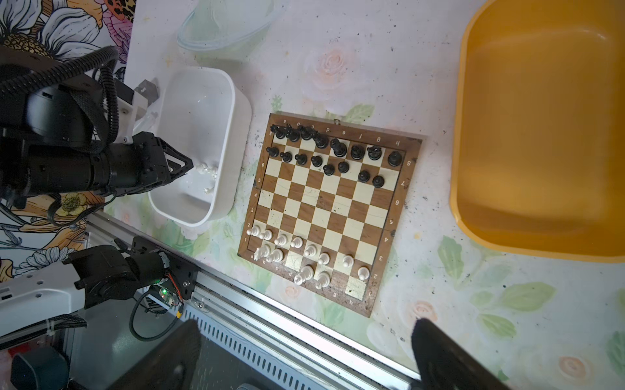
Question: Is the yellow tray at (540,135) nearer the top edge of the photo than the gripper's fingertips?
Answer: Yes.

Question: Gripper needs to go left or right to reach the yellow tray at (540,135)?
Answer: Pretty sure it's right.

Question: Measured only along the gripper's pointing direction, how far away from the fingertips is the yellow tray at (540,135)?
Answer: About 0.196 m along the axis.

